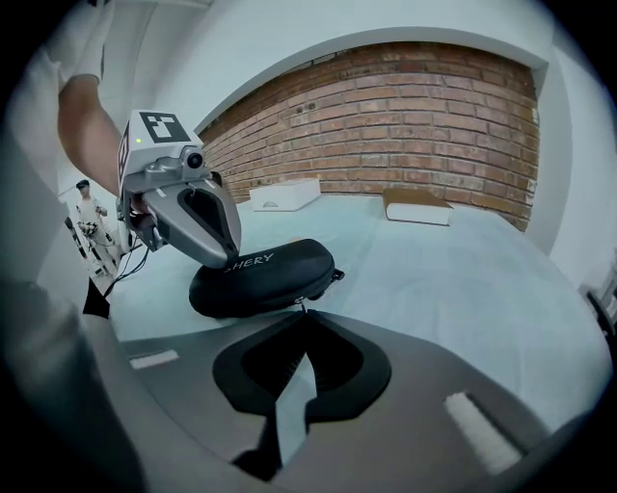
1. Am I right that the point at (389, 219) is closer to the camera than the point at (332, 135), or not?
yes
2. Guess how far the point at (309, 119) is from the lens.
24.1 inches
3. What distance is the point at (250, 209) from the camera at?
23.3 inches
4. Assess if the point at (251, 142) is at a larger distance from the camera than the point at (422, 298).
yes
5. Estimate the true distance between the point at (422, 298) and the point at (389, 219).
9.8 inches
